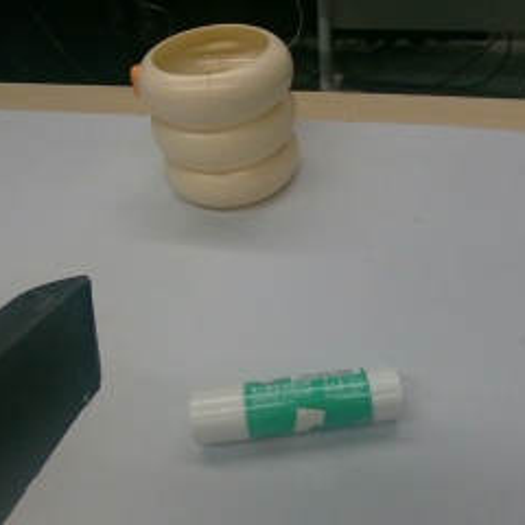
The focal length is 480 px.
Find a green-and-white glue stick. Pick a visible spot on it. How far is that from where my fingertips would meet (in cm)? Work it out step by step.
Where the fingertips would meet: at (319, 289), depth ≈ 11.2 cm
Green-and-white glue stick: at (294, 401), depth ≈ 21.1 cm
Ahead = object depth - fingertip depth = 21.1 - 11.2 = 9.9 cm
Right of the fingertips ≈ -0.3 cm
Down from the fingertips ≈ 5.5 cm
Total distance = √(ahead² + right² + down²) = √(9.9² + (-0.3)² + 5.5²) = 11.3 cm
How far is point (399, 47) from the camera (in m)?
1.97
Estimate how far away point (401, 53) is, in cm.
193.1
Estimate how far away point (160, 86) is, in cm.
28.6
